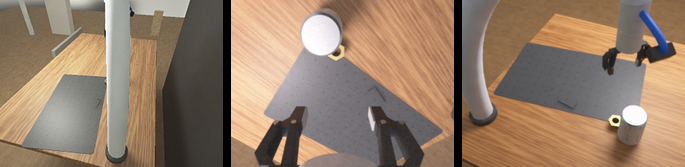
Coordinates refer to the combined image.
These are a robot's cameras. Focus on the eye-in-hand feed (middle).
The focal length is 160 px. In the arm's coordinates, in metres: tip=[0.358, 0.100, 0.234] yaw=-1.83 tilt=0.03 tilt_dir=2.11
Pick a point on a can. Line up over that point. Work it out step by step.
Can: at (322, 32)
Spot straight below the gripper: (340, 46)
Gap right in the image ≈ -0.030 m
Gap up in the image ≈ 0.047 m
Image right, in the arm's axes = (cos(yaw), sin(yaw)) = (cos(-1.83), sin(-1.83)) = (-0.256, -0.967)
Image up, in the arm's axes = (-sin(yaw), cos(yaw)) = (0.967, -0.256)
Move = gap right · image right + gap up · image up = -0.030 · (-0.256, -0.967) + 0.047 · (0.967, -0.256) = (0.053, 0.017) m
Target = tip + move = (0.358, 0.100) + (0.053, 0.017) = (0.411, 0.117) m
Length of the move = √(0.053² + 0.017²) = 0.056 m
Lined up before the move (within 0.02 m)? 0.056 ≥ 0.02, so no
